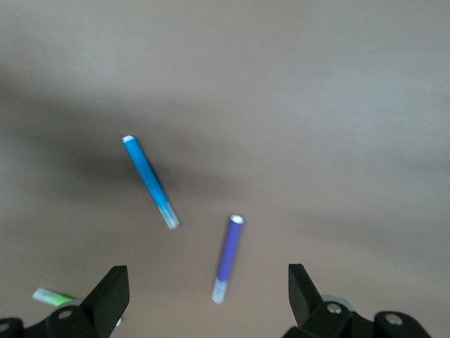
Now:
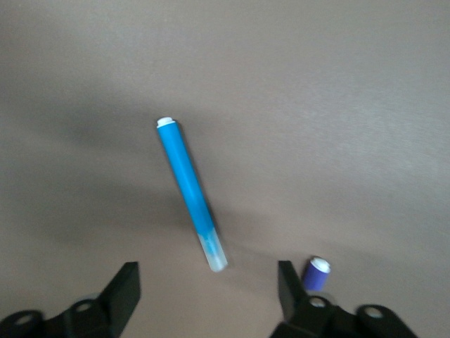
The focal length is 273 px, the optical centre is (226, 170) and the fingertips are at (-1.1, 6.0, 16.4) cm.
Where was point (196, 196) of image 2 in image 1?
[153, 182]
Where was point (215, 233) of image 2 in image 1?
[168, 205]
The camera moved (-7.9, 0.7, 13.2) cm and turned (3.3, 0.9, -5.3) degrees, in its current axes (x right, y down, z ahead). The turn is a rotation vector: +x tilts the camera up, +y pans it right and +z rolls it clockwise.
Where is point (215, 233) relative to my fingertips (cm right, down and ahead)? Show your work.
In image 1: (168, 205)
Lens distortion: small
Corrected for the turn = (168, 205) rotated by (-3.3, -0.9, 5.3) degrees = (159, 215)
Shift in x = 159 - 215 = -56 px
Pixels from centre = 159 - 226 = -67 px
Depth = (focal length * move right - pixels from centre * move ahead) / shift = (273 * (-7.9) - (-67) * 13.2) / (-56) = (-2156.7 - (-884.4)) / (-56) = -1272.3 / (-56) = 22.7 cm
Right of the camera = (x - centre x) * depth / focal length = (215 - 226) * 22.7 / 273 = -0.9 cm
Down from the camera = (y - centre y) * depth / focal length = (233 - 170) * 22.7 / 273 = 5.2 cm
Offset = (right, down, depth) - fingertips = (-0.9, 5.2, 22.7) - (-1.1, 6.0, 16.4) = (0.2, -0.8, 6.3) cm
If I closed now, would that point be between the fingertips? no
